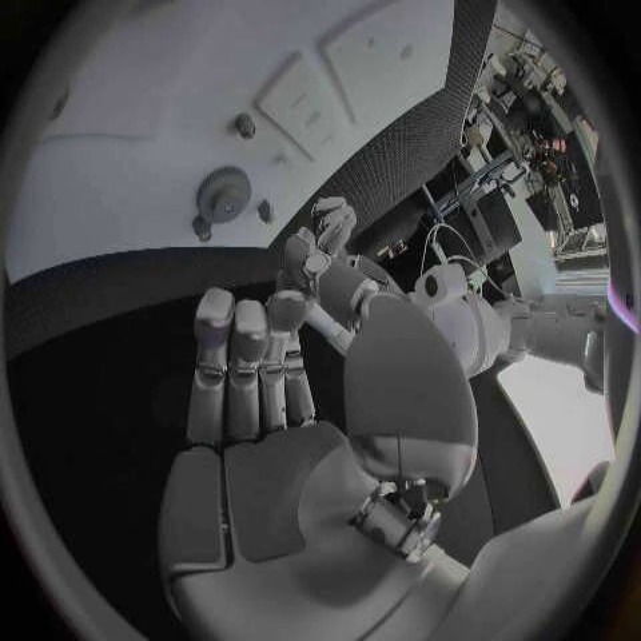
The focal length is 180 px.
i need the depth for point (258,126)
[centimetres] about 12.0 centimeters
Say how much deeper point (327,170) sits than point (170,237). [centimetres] about 7.3 centimeters
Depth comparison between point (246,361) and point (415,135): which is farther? point (415,135)
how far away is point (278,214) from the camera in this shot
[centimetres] about 26.5 centimeters
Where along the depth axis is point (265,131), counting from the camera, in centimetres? about 12.9 centimeters
